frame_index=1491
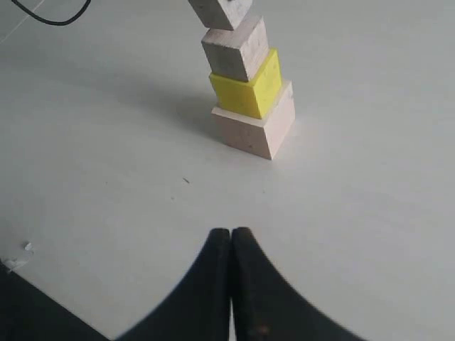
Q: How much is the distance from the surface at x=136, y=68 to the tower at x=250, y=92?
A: 35.1 centimetres
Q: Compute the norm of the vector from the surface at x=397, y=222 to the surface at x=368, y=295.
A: 9.3 centimetres
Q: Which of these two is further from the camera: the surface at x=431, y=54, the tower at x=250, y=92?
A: the surface at x=431, y=54
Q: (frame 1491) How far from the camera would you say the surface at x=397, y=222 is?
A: 41.0 centimetres
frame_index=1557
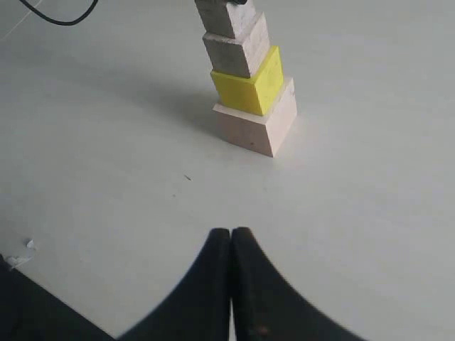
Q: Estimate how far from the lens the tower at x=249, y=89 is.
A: 39.7 centimetres
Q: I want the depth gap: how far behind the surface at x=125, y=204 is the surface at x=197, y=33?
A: 16.1 centimetres
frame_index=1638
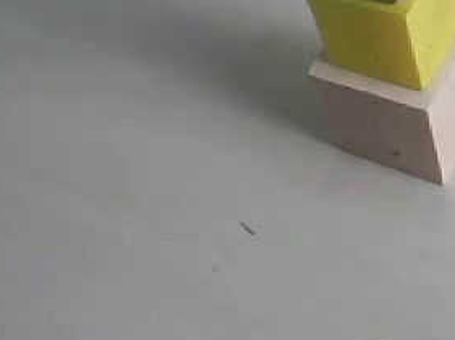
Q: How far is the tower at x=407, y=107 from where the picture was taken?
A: 42.3 centimetres
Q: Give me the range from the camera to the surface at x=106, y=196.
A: 56.3 centimetres
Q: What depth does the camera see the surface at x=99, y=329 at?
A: 50.8 centimetres
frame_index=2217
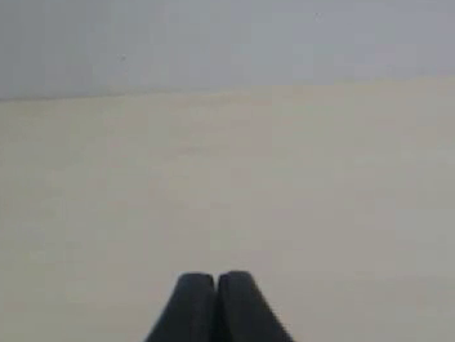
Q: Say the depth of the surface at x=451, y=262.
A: 43.9 centimetres
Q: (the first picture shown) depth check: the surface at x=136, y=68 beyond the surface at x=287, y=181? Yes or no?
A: yes
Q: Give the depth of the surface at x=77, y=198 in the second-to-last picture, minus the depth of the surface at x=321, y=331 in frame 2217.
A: 18.2 centimetres
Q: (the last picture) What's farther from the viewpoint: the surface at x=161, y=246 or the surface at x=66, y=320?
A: the surface at x=161, y=246
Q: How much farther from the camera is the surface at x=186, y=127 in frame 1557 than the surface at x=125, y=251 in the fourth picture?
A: 9.5 centimetres
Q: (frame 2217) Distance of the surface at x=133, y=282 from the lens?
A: 43.3 centimetres
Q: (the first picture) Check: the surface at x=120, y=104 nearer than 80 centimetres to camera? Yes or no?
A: yes
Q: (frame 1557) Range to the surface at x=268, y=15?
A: 65.0 centimetres
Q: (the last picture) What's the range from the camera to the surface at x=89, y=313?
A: 41.0 centimetres
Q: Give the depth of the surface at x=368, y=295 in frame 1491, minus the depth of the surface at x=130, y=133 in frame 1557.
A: -20.1 centimetres
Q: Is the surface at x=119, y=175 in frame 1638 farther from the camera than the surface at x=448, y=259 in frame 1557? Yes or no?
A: yes
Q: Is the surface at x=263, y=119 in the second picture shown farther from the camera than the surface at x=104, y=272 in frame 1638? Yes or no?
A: no
